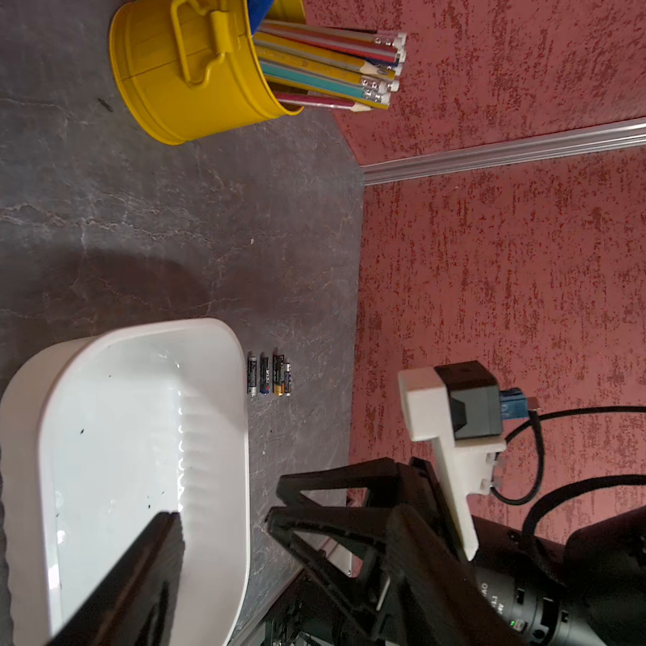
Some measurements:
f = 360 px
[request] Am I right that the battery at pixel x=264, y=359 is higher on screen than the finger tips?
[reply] Yes.
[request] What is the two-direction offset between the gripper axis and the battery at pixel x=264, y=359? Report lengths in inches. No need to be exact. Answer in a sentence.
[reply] Move the gripper 1 inch left and 6 inches down.
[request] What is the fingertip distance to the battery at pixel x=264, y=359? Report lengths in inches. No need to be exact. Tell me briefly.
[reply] Something like 14 inches.
